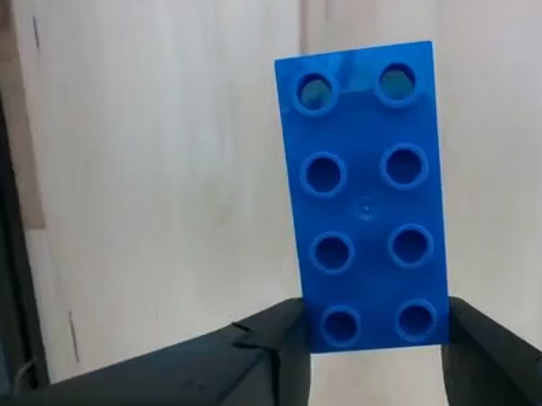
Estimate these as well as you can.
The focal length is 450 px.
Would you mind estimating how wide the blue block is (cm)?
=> Roughly 3.1 cm.
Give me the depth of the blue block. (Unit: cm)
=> Roughly 9.1 cm.
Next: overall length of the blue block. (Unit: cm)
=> Roughly 6.3 cm.
